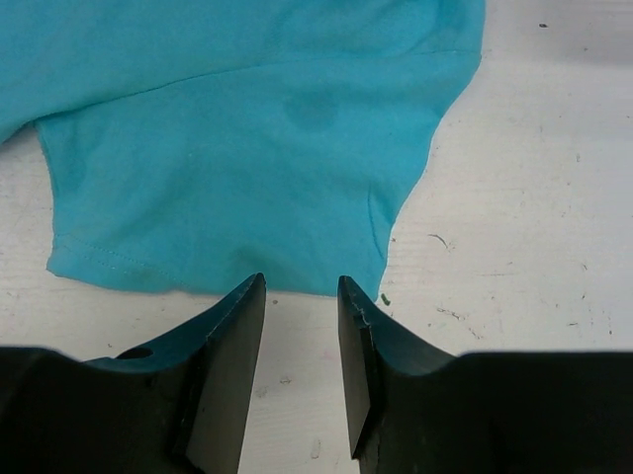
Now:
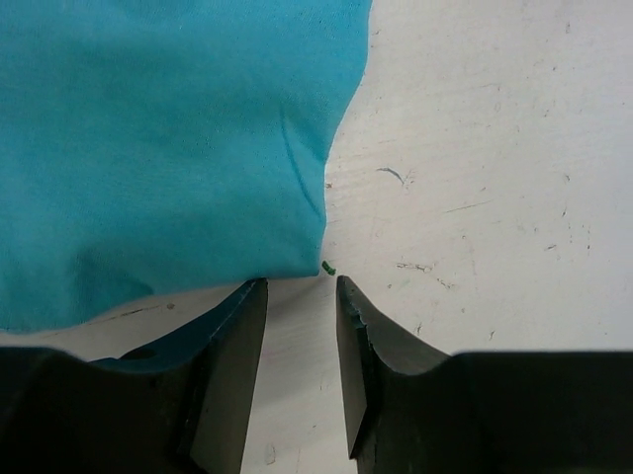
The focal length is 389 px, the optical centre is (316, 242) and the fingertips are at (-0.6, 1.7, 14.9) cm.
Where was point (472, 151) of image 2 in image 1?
[501, 233]
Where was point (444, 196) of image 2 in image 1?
[478, 262]
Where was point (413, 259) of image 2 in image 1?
[450, 307]
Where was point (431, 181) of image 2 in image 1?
[468, 250]
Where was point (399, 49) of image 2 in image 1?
[451, 159]
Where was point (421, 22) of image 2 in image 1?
[467, 144]
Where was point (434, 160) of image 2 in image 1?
[472, 235]
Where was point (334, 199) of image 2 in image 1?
[396, 250]
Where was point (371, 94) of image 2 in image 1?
[429, 184]
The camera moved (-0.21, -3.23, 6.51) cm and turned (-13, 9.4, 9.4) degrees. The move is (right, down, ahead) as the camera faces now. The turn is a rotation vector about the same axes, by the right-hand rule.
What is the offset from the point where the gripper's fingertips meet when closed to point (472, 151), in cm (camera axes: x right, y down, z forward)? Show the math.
In image 1: (501, 233)
Lens distortion: small
With the camera's turn undone = (501, 233) rotated by (13, -9.4, -9.4) degrees = (422, 121)
Parallax in x = 422 − 472 = -50 px
Pixels from centre = 422 − 316 = 106 px
Depth = (focal length × move right − pixels from centre × move ahead) ÷ parallax = (389 × (-0.21) − 106 × 6.51) ÷ (-50) = (-81.69 − 690.06) ÷ (-50) = -771.75 ÷ (-50) = 15.4 cm
Right of the camera = (x − centre x) × depth ÷ focal length = (472 − 316) × 15.4 ÷ 389 = 6.2 cm
Down from the camera = (y − centre y) × depth ÷ focal length = (151 − 242) × 15.4 ÷ 389 = -3.6 cm
Offset = (right, down, depth) − fingertips = (6.2, -3.6, 15.4) − (-0.6, 1.7, 14.9) = (6.8, -5.3, 0.5) cm
Between the fingers? no
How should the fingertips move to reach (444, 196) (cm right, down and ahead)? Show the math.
In image 1: (478, 262)
Lens distortion: small
With the camera's turn undone = (478, 262) rotated by (13, -9.4, -9.4) degrees = (404, 153)
Parallax in y = 153 − 196 = -43 px
Pixels from centre = 153 − 242 = -89 px
Depth = (focal length × move down − pixels from centre × move ahead) ÷ parallax = (389 × (-3.23) − (-89) × 6.51) ÷ (-43) = (-1256.47 − (-579.39)) ÷ (-43) = -677.08 ÷ (-43) = 15.7 cm
Right of the camera = (x − centre x) × depth ÷ focal length = (444 − 316) × 15.7 ÷ 389 = 5.2 cm
Down from the camera = (y − centre y) × depth ÷ focal length = (196 − 242) × 15.7 ÷ 389 = -1.9 cm
Offset = (right, down, depth) − fingertips = (5.2, -1.9, 15.7) − (-0.6, 1.7, 14.9) = (5.8, -3.6, 0.8) cm
Between the fingers? no
